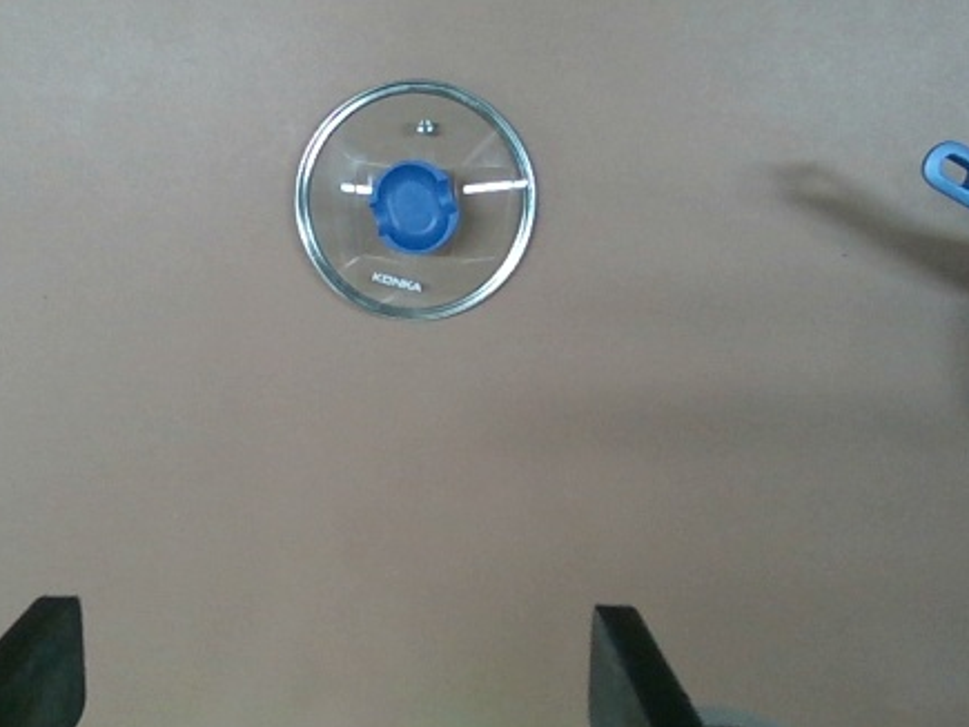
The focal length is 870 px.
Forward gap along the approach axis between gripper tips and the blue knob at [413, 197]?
42.3 centimetres
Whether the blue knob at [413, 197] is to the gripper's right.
Yes
